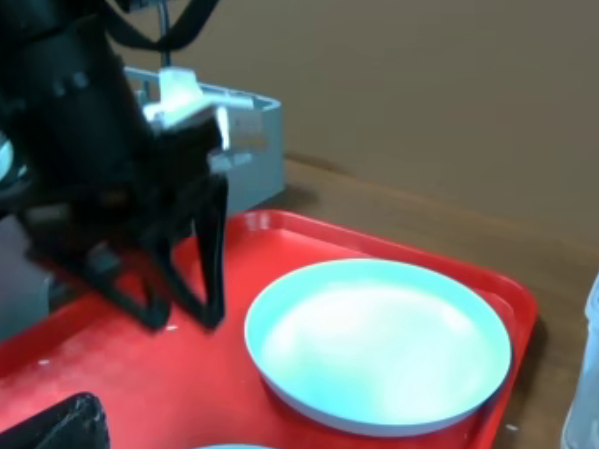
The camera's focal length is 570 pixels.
<question>Tool tip moves 11 cm along its heading. Still short of the plate near (x=378, y=341) afterwards?</question>
<answer>yes</answer>
